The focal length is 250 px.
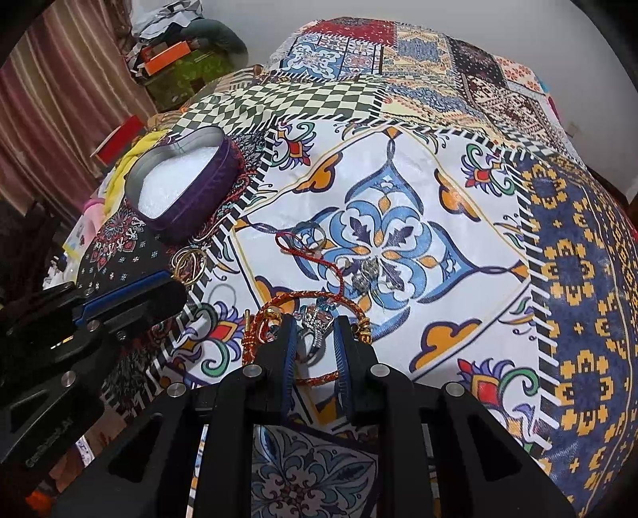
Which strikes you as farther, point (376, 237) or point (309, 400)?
point (376, 237)

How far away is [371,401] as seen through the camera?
0.067m

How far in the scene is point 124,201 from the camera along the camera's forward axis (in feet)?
0.645

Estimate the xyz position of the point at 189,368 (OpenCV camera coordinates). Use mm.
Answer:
(-69, 60, 118)

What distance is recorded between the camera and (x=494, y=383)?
73mm

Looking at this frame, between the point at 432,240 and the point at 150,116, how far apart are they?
1.888 m

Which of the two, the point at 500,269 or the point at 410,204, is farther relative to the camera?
the point at 410,204

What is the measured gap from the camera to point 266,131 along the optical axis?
0.193 metres

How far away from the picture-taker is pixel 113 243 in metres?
0.178

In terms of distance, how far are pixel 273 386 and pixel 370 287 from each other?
0.252 ft

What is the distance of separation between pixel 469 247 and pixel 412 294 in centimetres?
4.6

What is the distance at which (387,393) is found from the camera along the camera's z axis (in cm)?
6.5

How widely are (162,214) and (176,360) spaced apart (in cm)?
9.3

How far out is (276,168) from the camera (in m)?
0.180

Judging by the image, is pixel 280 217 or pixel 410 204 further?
pixel 280 217

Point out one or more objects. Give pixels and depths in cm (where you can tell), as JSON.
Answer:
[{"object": "silver charm", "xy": [367, 272], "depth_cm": 13.3}, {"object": "red-and-gold braided bangle", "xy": [319, 295]}, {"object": "tin", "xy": [207, 187], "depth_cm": 15.8}]

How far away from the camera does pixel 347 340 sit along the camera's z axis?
0.318 ft

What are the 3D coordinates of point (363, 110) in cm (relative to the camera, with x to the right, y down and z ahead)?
(4.4, -12.6, 17.3)
